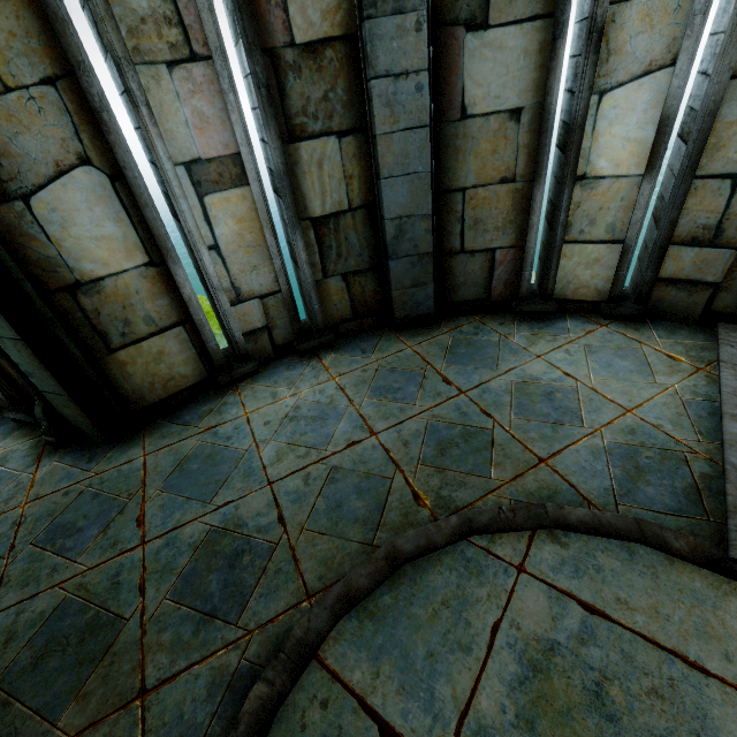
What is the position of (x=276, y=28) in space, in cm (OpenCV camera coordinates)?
(-69, -257, 279)

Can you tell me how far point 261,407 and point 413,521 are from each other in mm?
1905

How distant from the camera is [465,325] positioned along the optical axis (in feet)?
14.3

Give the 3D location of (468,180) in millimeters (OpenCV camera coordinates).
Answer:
(972, -1837, 3596)

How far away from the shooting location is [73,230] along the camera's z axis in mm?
2746

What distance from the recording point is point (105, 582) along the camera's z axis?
2.46m

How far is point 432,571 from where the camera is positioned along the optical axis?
7.35 ft

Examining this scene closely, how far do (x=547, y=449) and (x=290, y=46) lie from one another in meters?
3.70

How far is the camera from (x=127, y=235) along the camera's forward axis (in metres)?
2.97

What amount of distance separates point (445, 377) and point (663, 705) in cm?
253

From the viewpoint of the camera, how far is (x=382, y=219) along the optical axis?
3.69 m

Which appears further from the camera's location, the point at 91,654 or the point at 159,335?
the point at 159,335

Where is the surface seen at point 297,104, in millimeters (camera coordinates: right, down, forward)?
(-592, -2209, 3080)

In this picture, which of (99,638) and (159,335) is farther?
(159,335)

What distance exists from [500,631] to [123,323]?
3.57m

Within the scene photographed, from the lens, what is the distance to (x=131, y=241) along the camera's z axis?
9.86 ft

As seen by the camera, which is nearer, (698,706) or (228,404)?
(698,706)

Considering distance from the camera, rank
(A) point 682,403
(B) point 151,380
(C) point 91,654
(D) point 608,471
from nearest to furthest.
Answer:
(C) point 91,654 < (D) point 608,471 < (A) point 682,403 < (B) point 151,380

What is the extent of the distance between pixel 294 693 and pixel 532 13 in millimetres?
4805

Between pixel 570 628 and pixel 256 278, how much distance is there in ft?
11.9

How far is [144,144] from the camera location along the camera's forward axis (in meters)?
2.98

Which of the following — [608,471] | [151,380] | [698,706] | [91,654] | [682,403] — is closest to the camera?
[698,706]

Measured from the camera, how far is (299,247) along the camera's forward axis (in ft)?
12.1
